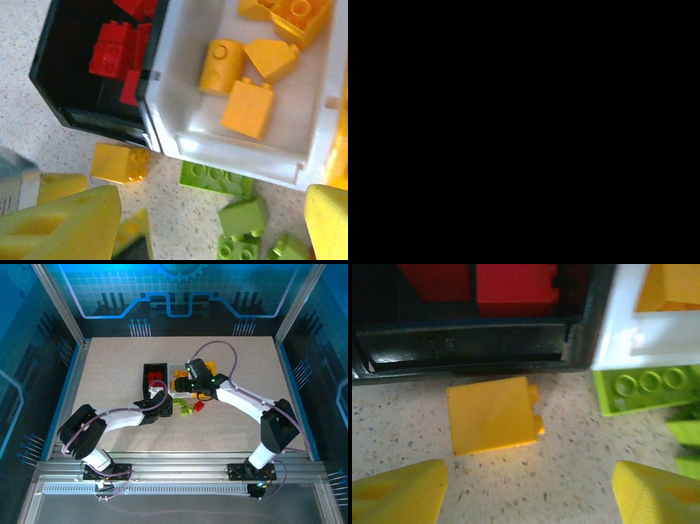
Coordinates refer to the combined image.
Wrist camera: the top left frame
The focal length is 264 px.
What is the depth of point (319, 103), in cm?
14.8
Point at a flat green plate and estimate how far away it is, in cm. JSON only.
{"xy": [216, 179], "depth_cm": 22.2}
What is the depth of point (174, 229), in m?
0.238
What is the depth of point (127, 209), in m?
0.257
